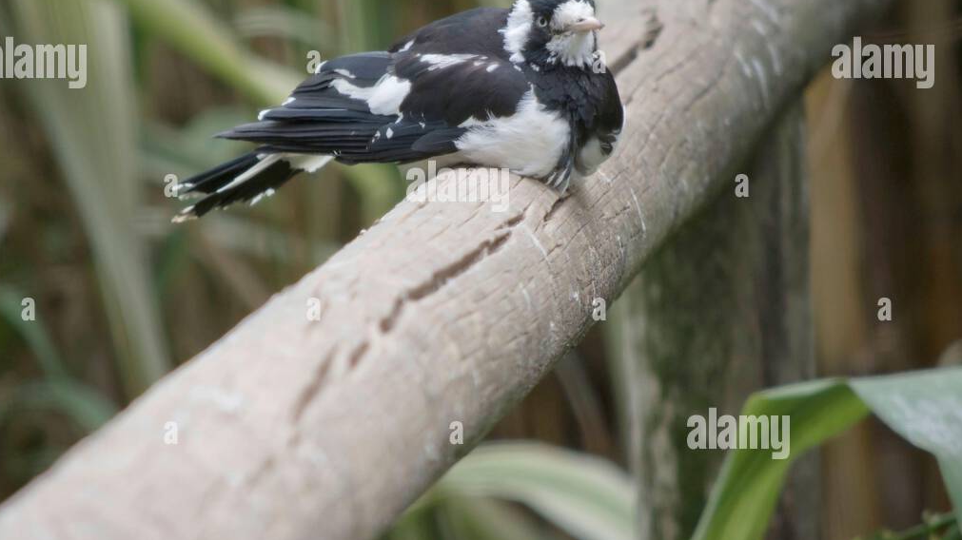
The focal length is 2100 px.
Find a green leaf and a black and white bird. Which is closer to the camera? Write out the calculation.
Green leaf: at (90, 123), depth ≈ 157.1 cm
Black and white bird: at (441, 104), depth ≈ 123.5 cm
Comparison: 123.5 < 157.1
Closer: black and white bird
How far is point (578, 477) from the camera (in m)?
1.634
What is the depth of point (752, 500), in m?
1.210
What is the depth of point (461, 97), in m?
1.230
